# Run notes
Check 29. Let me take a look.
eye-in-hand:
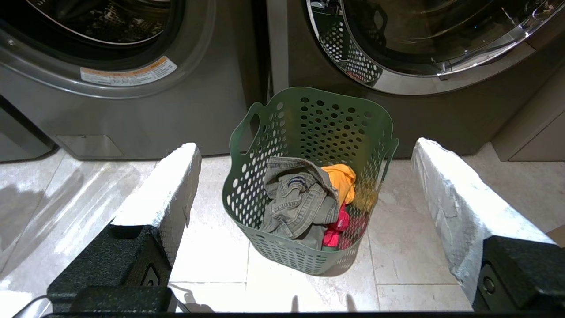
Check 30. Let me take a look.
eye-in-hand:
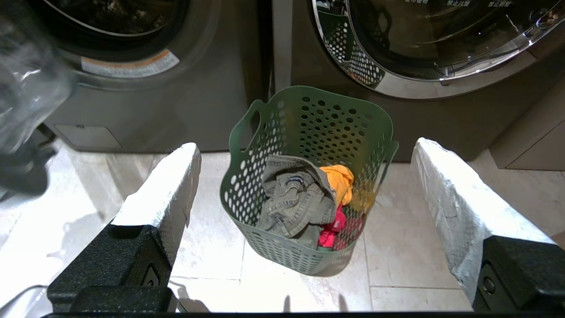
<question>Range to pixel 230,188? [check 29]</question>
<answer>57.2 cm</answer>
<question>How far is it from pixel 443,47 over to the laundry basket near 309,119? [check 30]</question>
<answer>34.9 cm</answer>
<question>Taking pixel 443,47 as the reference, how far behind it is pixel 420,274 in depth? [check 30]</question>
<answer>13.7 cm</answer>
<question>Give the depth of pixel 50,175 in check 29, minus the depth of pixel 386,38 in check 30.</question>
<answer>36.1 cm</answer>
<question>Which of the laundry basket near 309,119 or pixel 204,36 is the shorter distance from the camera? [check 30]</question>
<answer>Pixel 204,36</answer>
